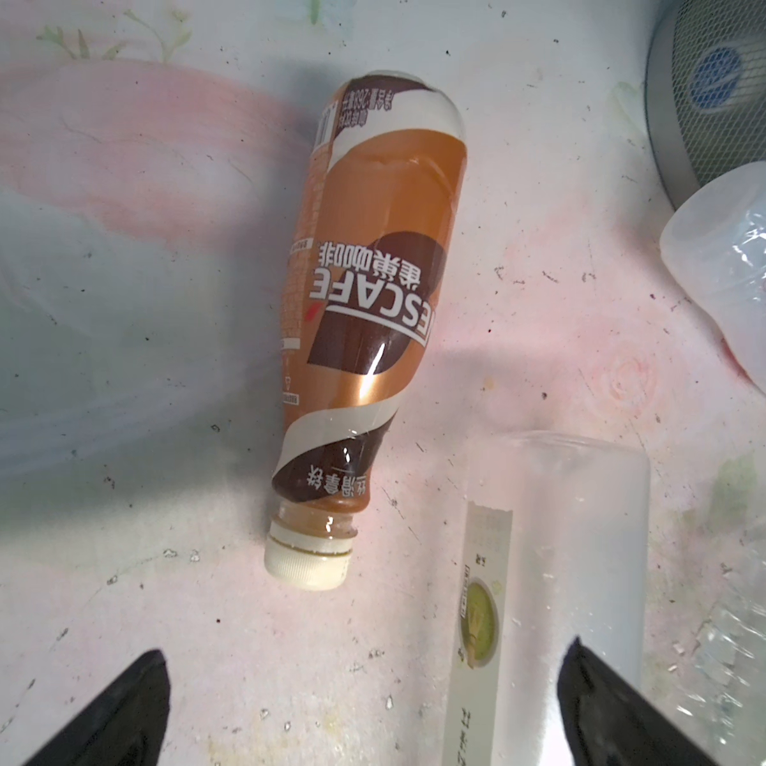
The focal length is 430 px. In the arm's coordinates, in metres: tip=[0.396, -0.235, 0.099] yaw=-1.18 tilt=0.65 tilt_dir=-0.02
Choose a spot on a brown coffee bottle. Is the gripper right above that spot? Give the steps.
Brown coffee bottle: pixel (365, 311)
Where the gripper would land: (306, 593)
Offset right in the image ~ 0.013 m
Offset up in the image ~ 0.090 m
Image right, in the arm's axes = (cos(yaw), sin(yaw)) = (cos(-1.18), sin(-1.18)) = (0.381, -0.925)
Image up, in the arm's axes = (-sin(yaw), cos(yaw)) = (0.925, 0.381)
Move = offset right * image right + offset up * image up = 0.013 * (0.381, -0.925) + 0.090 * (0.925, 0.381) = (0.088, 0.022) m
New position = tip + move = (0.396, -0.235) + (0.088, 0.022) = (0.484, -0.213) m
Distance to move = sqrt(0.088**2 + 0.022**2) = 0.091 m
Lined up (within 0.02 m)? 0.091 >= 0.02, so no
